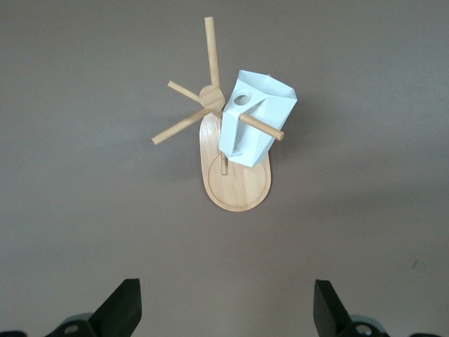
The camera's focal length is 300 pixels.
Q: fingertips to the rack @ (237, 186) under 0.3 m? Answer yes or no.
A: No.
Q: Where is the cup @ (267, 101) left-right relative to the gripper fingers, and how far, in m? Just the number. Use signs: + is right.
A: +0.034
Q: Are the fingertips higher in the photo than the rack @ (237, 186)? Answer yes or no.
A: No.
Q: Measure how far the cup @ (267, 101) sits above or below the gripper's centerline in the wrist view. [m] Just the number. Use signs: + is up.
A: +0.141
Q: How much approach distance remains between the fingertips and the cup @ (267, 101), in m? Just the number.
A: 0.178
